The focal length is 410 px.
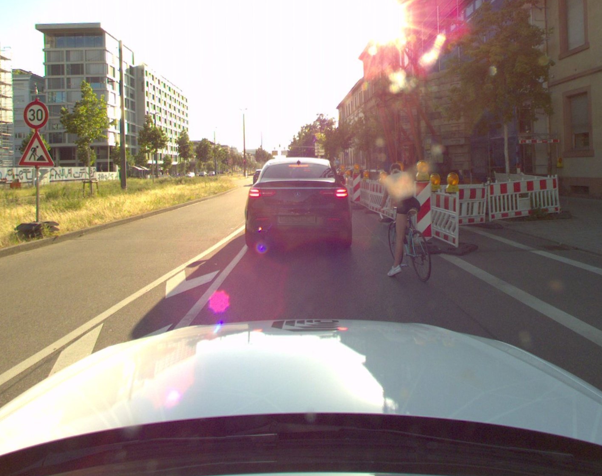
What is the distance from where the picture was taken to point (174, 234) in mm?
9576

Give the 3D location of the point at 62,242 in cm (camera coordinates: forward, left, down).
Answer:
(875, 502, 5)

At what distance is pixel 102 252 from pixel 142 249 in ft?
2.20

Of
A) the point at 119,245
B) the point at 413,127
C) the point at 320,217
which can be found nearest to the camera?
the point at 320,217

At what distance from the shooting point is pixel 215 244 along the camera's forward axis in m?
8.33

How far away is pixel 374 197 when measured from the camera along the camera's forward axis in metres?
13.2

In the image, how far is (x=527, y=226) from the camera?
32.7 feet

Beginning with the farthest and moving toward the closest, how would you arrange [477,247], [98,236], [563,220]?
[563,220], [98,236], [477,247]

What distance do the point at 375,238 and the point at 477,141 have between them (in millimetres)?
11591

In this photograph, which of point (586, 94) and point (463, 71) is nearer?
point (463, 71)

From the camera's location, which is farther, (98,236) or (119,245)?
(98,236)

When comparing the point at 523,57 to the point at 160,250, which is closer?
the point at 160,250

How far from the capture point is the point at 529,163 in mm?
17818

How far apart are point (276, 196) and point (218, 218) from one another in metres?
5.74

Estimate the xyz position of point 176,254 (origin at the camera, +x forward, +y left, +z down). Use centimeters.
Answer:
(749, 223, 26)

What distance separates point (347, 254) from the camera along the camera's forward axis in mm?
7356

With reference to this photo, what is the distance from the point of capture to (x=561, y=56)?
1413 cm

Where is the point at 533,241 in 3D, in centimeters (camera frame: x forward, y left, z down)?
(843, -467, 3)

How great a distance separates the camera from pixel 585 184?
1394 centimetres

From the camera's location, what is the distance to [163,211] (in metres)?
14.2

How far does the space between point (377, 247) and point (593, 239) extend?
4162mm

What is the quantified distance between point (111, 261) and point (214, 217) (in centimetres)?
599

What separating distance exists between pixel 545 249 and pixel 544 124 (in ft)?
34.6
